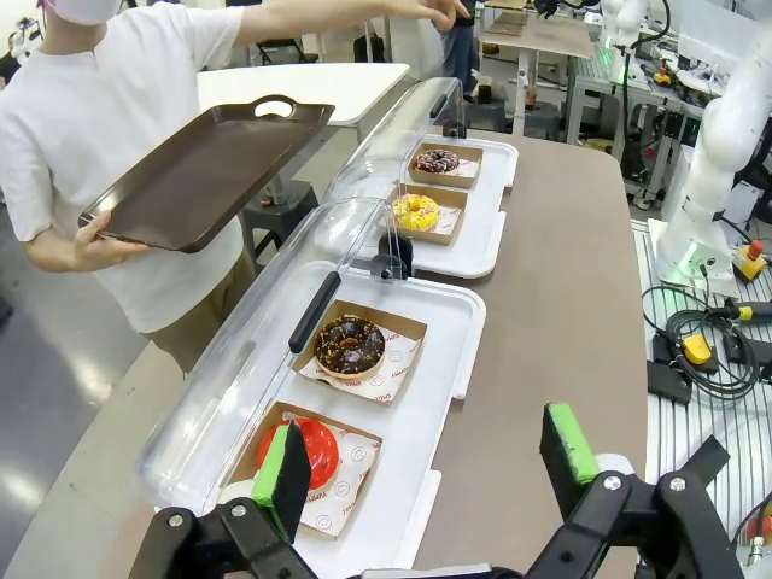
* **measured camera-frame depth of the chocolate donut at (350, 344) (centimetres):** 56
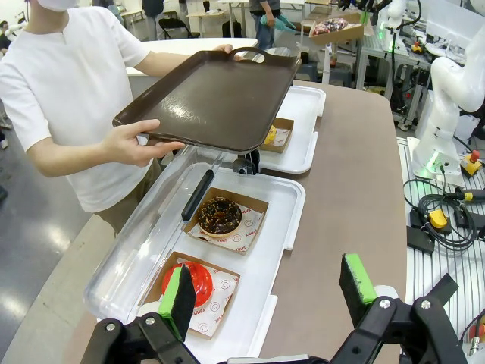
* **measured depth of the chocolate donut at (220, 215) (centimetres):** 56
